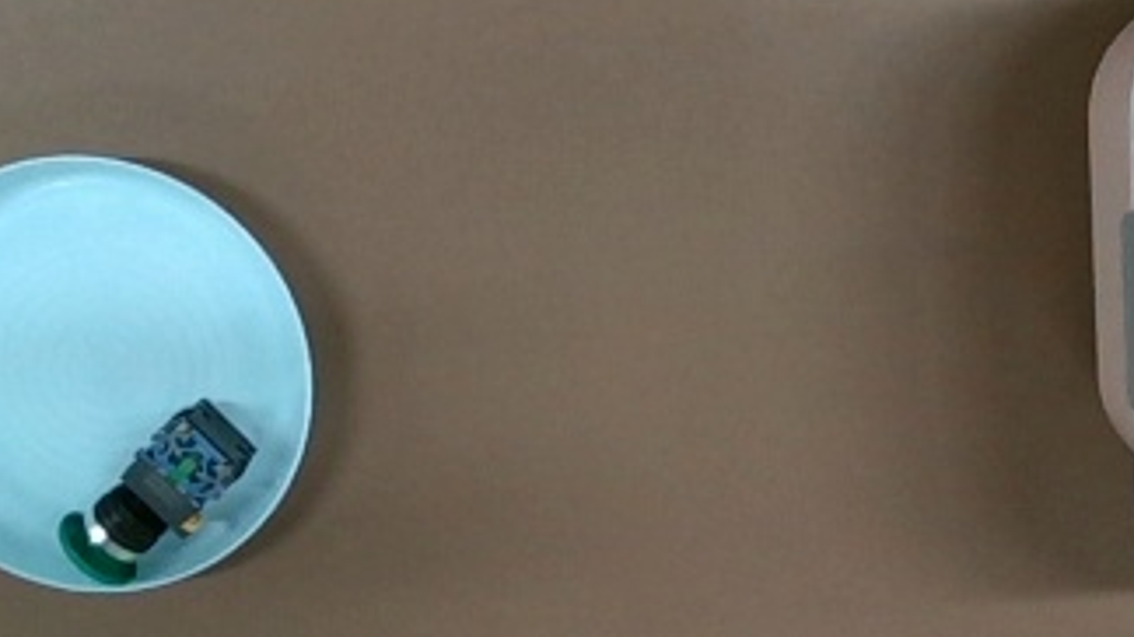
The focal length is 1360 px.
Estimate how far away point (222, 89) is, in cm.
55.4
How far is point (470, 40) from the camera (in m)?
0.550
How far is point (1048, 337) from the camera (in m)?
0.569
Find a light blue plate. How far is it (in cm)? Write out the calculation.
Position in the image: (68, 302)
Edge pixels: (87, 159), (87, 589)
Size in pixels = 589 − 159 = 430 px
Real size ≈ 17.8 cm
Depth = focal length × real size ÷ size in pixels = 1360 × 17.8 ÷ 430 = 56.3 cm
